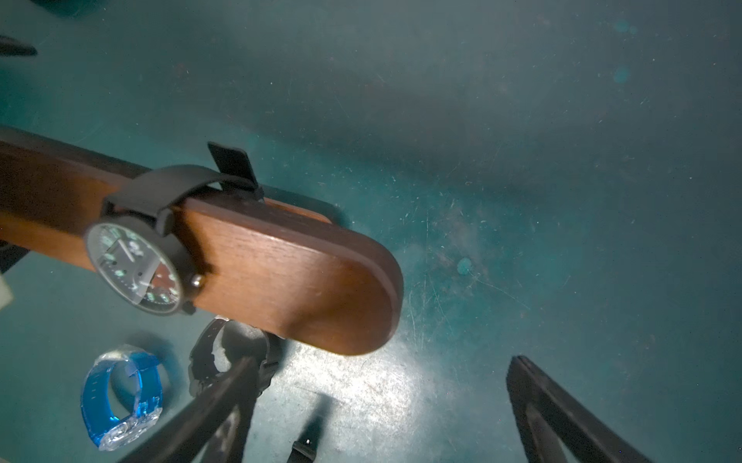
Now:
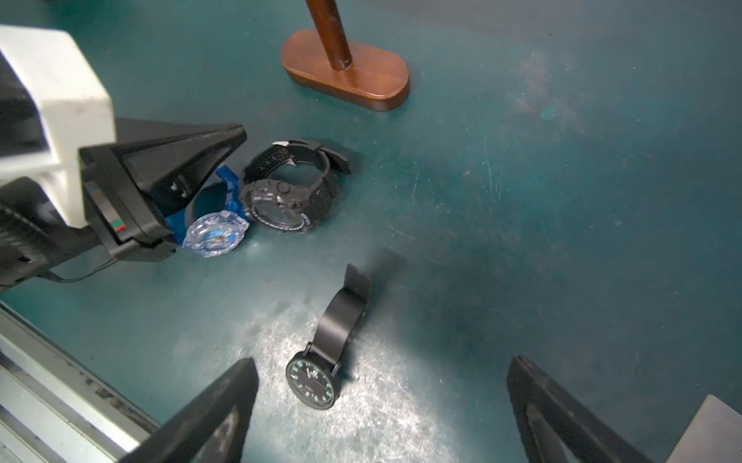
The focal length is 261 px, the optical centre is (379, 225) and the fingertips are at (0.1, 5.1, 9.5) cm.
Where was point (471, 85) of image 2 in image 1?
[397, 236]
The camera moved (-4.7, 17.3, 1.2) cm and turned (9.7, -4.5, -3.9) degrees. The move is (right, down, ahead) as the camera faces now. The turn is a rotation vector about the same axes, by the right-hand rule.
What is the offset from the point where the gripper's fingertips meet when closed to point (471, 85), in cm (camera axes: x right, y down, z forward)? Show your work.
Same point in image 1: (397, 236)
Lens distortion: small
With the camera's turn undone = (397, 236) rotated by (-9.7, 4.5, 3.9) degrees = (416, 283)
Parallax in y = 283 - 85 = 198 px
Pixels from centre = 283 - 225 = 58 px
Depth = (focal length * move down - pixels from centre * move ahead) / parallax = (261 * 17.3 - 58 * 1.2) / 198 = (4515.3 - 69.6) / 198 = 4445.7 / 198 = 22.5 cm
Right of the camera ≈ 7.9 cm
Down from the camera ≈ -11.3 cm
Offset = (right, down, depth) - fingertips = (7.9, -11.3, 22.5) - (0.1, 5.1, 9.5) = (7.8, -16.4, 13.0) cm
Between the fingers? no
